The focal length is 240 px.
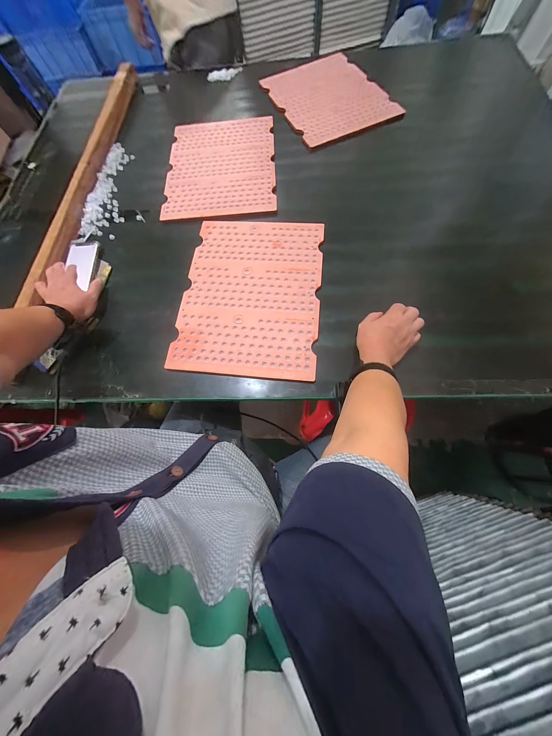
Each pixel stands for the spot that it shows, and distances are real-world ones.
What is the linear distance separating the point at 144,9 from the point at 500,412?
1.993 meters

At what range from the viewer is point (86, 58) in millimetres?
1648

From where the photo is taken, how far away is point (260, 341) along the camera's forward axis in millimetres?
483

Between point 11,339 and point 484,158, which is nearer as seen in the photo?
point 11,339

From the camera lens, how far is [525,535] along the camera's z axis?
0.526 meters

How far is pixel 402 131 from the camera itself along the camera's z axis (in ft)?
2.187

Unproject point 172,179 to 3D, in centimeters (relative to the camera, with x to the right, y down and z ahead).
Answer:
(-27.9, -51.0, 65.2)

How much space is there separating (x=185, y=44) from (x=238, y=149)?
545 millimetres

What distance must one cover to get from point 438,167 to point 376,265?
0.385 meters

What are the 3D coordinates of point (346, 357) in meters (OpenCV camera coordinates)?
(0.135, -0.019, 0.463)

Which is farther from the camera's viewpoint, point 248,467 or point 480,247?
point 480,247

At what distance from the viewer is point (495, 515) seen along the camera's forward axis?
0.642 meters

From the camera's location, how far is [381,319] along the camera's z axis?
0.437 m

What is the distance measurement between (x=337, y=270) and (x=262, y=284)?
0.555ft

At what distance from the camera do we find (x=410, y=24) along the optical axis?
0.821 m

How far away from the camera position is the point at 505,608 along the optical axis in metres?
0.386

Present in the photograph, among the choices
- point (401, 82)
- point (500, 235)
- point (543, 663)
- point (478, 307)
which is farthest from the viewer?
point (401, 82)

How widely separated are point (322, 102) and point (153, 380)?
958 mm

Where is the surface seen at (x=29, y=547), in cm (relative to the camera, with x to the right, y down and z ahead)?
(-14.5, 10.5, 14.1)

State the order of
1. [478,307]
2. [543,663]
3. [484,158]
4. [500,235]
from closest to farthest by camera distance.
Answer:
[543,663]
[478,307]
[500,235]
[484,158]

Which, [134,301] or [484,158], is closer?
[134,301]

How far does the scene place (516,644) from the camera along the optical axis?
12.93 inches

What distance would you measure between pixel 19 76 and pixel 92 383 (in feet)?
4.076
